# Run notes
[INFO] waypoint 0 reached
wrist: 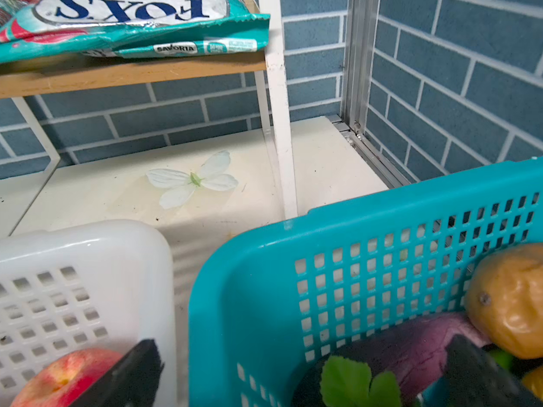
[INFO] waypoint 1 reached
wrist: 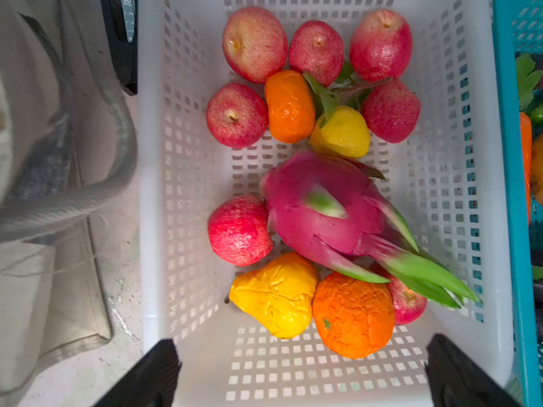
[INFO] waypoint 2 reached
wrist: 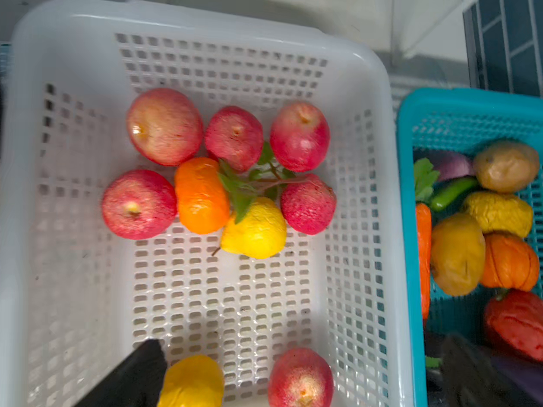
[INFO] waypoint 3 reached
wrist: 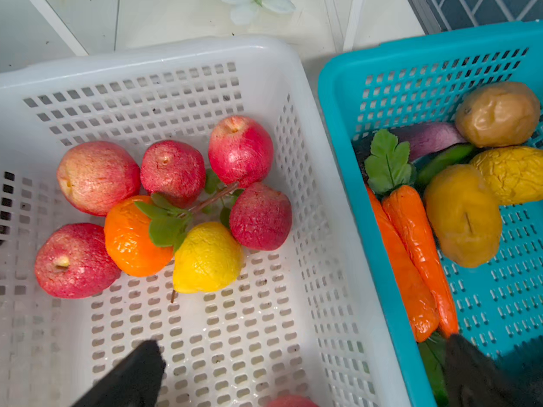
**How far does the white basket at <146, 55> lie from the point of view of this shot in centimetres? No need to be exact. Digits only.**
23

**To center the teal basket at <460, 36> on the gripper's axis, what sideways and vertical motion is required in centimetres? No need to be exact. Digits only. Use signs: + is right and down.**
[+14, -8]

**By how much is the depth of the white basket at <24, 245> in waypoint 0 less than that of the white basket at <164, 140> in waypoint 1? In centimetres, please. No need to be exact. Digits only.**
7

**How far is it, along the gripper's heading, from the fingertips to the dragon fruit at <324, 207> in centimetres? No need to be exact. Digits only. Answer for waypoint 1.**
12

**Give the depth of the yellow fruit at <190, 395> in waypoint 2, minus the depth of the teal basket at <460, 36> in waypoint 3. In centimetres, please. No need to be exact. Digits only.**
-3

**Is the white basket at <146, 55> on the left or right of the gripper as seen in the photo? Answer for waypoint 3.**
left

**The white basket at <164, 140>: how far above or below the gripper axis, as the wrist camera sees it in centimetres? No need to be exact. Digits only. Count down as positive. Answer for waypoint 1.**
-2

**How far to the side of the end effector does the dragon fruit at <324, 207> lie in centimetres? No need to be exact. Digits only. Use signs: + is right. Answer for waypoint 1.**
+2

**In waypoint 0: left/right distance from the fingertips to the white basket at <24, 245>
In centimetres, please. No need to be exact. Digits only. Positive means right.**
-14

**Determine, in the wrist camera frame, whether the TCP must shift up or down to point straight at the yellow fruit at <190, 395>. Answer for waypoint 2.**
down

